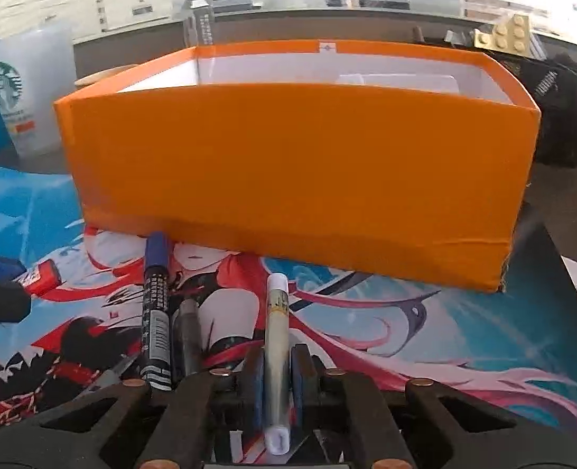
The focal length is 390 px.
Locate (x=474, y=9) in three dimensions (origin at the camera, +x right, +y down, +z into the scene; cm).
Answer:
(22.3, -27.1, 37.7)

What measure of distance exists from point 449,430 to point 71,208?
333 mm

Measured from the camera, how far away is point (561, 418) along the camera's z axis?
0.126 meters

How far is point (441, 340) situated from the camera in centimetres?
17.1

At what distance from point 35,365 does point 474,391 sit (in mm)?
213

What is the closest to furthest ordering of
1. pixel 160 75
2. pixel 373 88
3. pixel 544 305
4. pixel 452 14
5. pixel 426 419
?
pixel 426 419 → pixel 373 88 → pixel 544 305 → pixel 160 75 → pixel 452 14

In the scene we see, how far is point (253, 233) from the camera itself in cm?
22.1

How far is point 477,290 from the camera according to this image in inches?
7.69

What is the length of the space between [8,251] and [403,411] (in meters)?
0.308

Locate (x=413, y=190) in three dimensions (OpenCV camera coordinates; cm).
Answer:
(5.8, -2.1, 17.5)

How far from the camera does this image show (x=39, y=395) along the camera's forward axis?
0.151 metres

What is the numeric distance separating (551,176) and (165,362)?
1.212 feet

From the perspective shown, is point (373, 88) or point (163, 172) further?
point (163, 172)

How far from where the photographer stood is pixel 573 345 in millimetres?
157

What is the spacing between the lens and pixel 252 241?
225 millimetres

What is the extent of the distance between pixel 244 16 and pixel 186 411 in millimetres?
517

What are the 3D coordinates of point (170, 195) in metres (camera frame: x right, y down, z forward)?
(-0.069, -0.023, 0.225)

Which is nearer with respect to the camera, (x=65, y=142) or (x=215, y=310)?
(x=215, y=310)

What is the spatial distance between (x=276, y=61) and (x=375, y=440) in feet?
1.150

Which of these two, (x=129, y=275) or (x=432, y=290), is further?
(x=129, y=275)

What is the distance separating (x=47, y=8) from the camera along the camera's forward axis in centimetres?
54.4

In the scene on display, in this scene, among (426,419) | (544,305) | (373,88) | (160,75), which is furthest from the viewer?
(160,75)

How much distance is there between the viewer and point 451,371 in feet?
0.513
